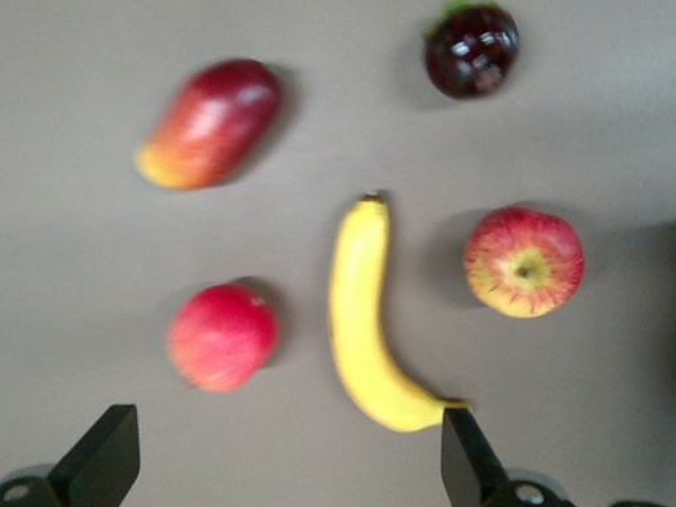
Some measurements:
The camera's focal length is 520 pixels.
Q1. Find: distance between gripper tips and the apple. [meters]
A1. 0.216

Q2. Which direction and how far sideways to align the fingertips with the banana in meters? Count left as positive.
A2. -0.042

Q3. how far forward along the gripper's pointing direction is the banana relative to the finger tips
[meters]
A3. 0.214

